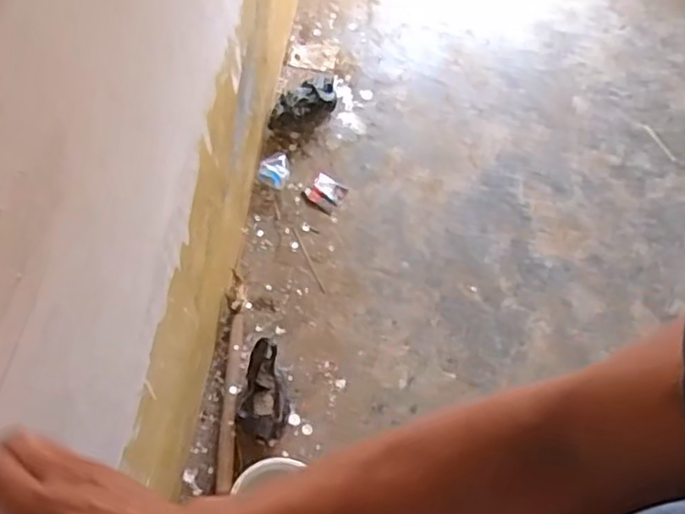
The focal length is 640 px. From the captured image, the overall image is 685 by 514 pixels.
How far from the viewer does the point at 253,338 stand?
4.525 ft

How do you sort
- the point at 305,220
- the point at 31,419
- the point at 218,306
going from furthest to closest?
the point at 305,220
the point at 218,306
the point at 31,419

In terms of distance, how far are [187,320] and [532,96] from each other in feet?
3.769

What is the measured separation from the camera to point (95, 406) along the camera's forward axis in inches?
27.33

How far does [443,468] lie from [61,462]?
21.6 cm

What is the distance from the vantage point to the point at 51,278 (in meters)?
0.539

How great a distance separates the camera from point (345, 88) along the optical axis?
5.558ft

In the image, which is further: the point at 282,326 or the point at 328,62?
the point at 328,62

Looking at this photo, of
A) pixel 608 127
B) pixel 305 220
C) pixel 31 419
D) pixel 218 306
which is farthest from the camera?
pixel 608 127

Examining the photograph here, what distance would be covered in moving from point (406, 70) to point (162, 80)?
1.133 meters

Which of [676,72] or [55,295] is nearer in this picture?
[55,295]

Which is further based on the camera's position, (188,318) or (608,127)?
(608,127)

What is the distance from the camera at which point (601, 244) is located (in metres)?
1.577

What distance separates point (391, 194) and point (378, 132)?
171 millimetres

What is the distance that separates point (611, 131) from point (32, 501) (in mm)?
1692

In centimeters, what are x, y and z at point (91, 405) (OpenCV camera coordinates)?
(-27.7, 16.4, 68.1)

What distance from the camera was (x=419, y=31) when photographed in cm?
177.0

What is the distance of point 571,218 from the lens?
1.599 m

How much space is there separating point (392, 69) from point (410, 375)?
84.1 centimetres

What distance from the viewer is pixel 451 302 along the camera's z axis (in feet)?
4.863

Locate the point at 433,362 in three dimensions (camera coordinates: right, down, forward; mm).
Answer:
(200, 235, 1433)

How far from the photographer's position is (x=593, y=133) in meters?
1.708

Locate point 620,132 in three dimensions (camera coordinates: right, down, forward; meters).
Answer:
(0.705, -0.316, 1.720)
